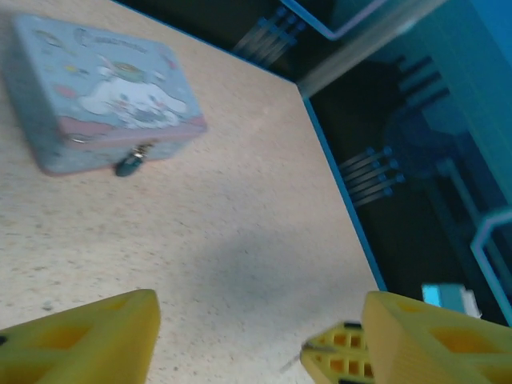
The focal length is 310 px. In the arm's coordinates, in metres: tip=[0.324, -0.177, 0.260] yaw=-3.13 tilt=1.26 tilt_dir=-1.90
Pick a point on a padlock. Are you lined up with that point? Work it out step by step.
Padlock: at (128, 166)
Where the gripper would land if lowered vertically: (28, 372)
Gap right in the picture ≈ 0.013 m
Gap up in the picture ≈ 0.200 m
Picture right, in the arm's axes = (cos(yaw), sin(yaw)) = (cos(-3.13), sin(-3.13)) = (-1.000, -0.012)
Picture up, in the arm's axes = (-sin(yaw), cos(yaw)) = (0.012, -1.000)
Move = gap right * picture right + gap up * picture up = 0.013 * (-1.000, -0.012) + 0.200 * (0.012, -1.000) = (-0.011, -0.200) m
New position = tip + move = (0.324, -0.177) + (-0.011, -0.200) = (0.313, -0.377) m
Distance to move = sqrt((-0.011)^2 + (-0.200)^2) = 0.200 m
Lined up (within 0.02 m)? 0.200 >= 0.02, so no
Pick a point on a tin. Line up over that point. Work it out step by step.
Tin: at (100, 84)
Where the gripper would land if lowered vertically: (28, 372)
Gap right in the picture ≈ -0.052 m (measured in the arm's xy plane; from this camera angle, the point appears right of the landing spot)
Gap up in the picture ≈ 0.231 m
Picture right, in the arm's axes = (cos(yaw), sin(yaw)) = (cos(-3.13), sin(-3.13)) = (-1.000, -0.012)
Picture up, in the arm's axes = (-sin(yaw), cos(yaw)) = (0.012, -1.000)
Move = gap right * picture right + gap up * picture up = -0.052 * (-1.000, -0.012) + 0.231 * (0.012, -1.000) = (0.055, -0.230) m
New position = tip + move = (0.324, -0.177) + (0.055, -0.230) = (0.379, -0.407) m
Distance to move = sqrt(0.055^2 + (-0.230)^2) = 0.236 m
Lined up to begin with (within 0.02 m)? 0.236 >= 0.02, so no
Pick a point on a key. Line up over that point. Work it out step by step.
Key: at (292, 362)
Where the gripper would land if lowered vertically: (28, 372)
Gap right in the picture ≈ 0.314 m
Gap up in the picture ≈ 0.041 m
Picture right, in the arm's axes = (cos(yaw), sin(yaw)) = (cos(-3.13), sin(-3.13)) = (-1.000, -0.012)
Picture up, in the arm's axes = (-sin(yaw), cos(yaw)) = (0.012, -1.000)
Move = gap right * picture right + gap up * picture up = 0.314 * (-1.000, -0.012) + 0.041 * (0.012, -1.000) = (-0.314, -0.045) m
New position = tip + move = (0.324, -0.177) + (-0.314, -0.045) = (0.010, -0.222) m
Distance to move = sqrt((-0.314)^2 + (-0.045)^2) = 0.317 m
Lined up to begin with (within 0.02 m)? 0.317 >= 0.02, so no
